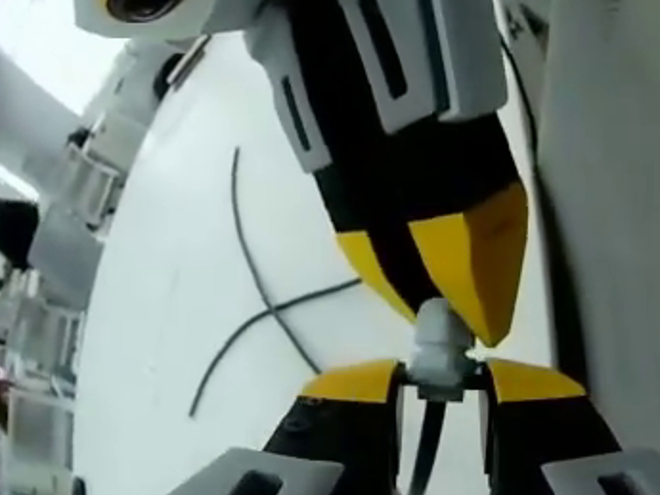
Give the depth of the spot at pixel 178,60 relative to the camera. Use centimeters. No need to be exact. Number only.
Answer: 137
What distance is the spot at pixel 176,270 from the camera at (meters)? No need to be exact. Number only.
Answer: 0.65
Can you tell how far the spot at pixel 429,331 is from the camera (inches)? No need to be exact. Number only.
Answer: 4
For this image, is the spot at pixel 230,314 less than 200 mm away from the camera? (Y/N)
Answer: N
